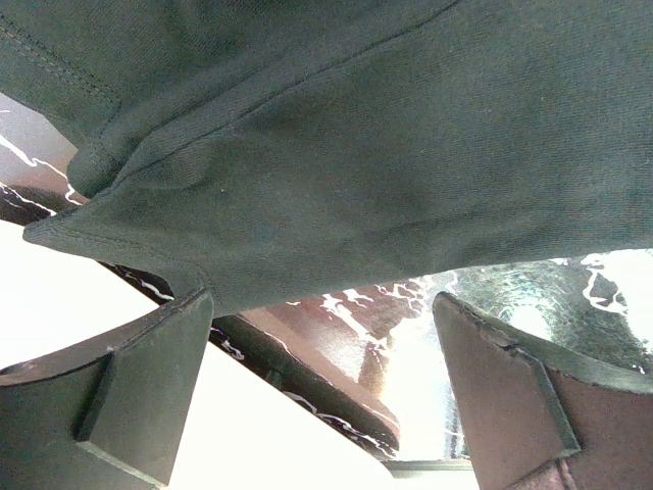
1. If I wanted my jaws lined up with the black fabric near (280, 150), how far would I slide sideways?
left: 1.3 cm
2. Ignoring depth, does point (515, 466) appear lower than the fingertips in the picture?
yes
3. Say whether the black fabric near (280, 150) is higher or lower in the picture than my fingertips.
higher
